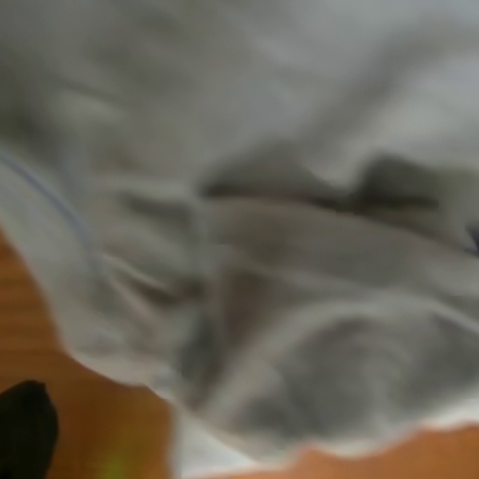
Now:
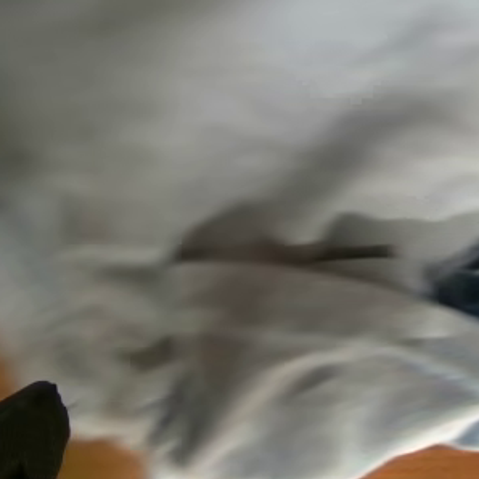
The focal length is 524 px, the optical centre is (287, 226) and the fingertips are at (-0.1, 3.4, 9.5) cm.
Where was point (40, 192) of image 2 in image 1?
[67, 116]
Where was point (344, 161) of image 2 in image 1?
[380, 94]
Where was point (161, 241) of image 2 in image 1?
[188, 175]
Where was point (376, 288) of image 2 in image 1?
[411, 235]
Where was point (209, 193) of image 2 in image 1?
[240, 125]
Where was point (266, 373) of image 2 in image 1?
[289, 317]
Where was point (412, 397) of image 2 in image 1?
[450, 359]
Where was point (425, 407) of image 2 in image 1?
[464, 371]
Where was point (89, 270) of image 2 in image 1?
[115, 203]
